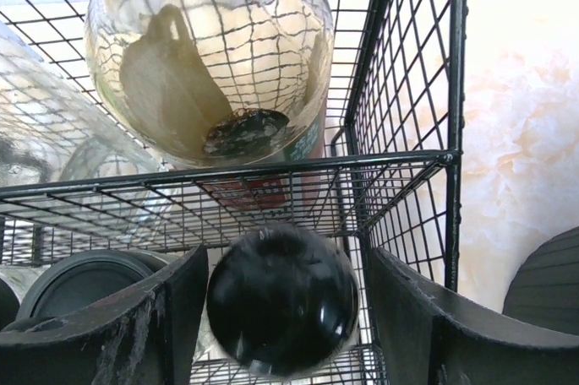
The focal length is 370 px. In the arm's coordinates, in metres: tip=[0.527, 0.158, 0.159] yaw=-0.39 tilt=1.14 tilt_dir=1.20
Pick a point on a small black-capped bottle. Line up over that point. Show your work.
Small black-capped bottle: at (281, 295)
Spot straight below the gripper: (288, 255)
Gap right in the picture ≈ -0.001 m
Gap up in the picture ≈ -0.018 m
Picture right, in the arm's axes = (cos(yaw), sin(yaw)) = (cos(-0.39), sin(-0.39)) = (0.925, -0.380)
Picture up, in the arm's axes = (-sin(yaw), cos(yaw)) = (0.380, 0.925)
Move = gap right × picture right + gap up × picture up = -0.001 × (0.925, -0.380) + (-0.018) × (0.380, 0.925) = (-0.008, -0.016) m
New position = tip + move = (0.527, 0.158) + (-0.008, -0.016) = (0.519, 0.142) m
Length of the move = √((-0.008)² + (-0.016)²) = 0.018 m
Lined up before moving (within 0.02 m)? 0.018 < 0.02, so yes
